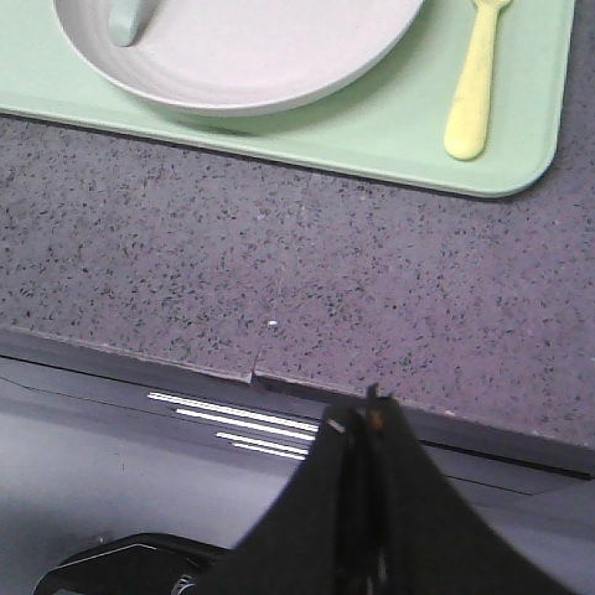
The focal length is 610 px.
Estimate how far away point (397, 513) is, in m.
0.076
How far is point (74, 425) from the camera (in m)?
1.114
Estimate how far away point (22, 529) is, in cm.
105.8
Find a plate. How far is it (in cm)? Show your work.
Position in the image: (205, 56)
Endpoints: (82, 58), (382, 58)
Apparent size = 382 - 82 = 300 px
Actual size ≈ 16.3 cm
Depth = focal length × actual size / apparent size = 610 × 16.3 / 300 = 33.1 cm
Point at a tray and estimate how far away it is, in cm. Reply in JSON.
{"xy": [378, 129], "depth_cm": 34.2}
